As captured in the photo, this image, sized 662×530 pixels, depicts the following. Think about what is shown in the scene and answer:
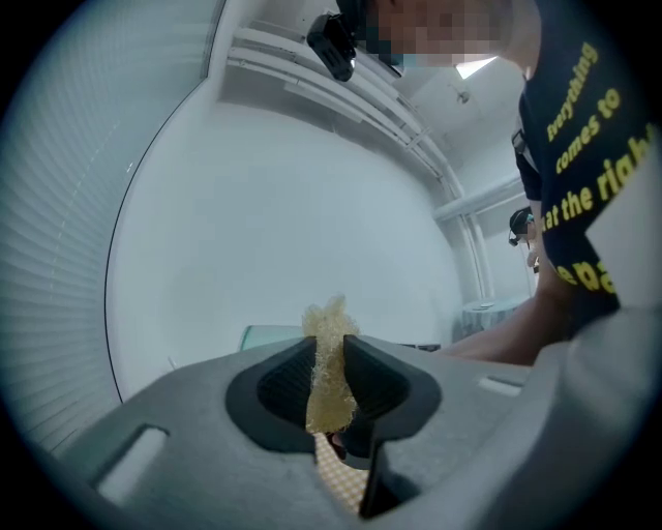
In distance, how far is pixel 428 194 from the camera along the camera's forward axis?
2266mm

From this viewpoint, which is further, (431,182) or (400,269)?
(431,182)

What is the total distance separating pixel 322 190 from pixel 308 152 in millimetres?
356

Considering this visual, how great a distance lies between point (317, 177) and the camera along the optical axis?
3.290ft

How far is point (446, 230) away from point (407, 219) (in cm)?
115.4

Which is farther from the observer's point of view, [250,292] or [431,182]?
[431,182]

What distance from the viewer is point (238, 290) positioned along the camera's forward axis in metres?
0.606

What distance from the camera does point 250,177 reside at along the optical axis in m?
0.740

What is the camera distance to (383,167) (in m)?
1.590

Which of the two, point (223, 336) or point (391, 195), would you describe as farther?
point (391, 195)

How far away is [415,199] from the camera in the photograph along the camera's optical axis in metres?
1.864

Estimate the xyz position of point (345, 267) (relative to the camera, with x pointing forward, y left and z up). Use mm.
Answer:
(955, -84, -33)

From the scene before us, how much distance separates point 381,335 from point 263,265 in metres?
0.873

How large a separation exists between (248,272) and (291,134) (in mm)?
1077

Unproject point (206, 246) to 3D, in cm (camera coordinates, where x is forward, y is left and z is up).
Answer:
(56.3, 54.2, 6.6)

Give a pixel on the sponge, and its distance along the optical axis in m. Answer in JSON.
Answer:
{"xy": [329, 362], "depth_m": 0.106}

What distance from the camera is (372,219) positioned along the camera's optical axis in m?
1.222

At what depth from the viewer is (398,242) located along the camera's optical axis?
1359 millimetres
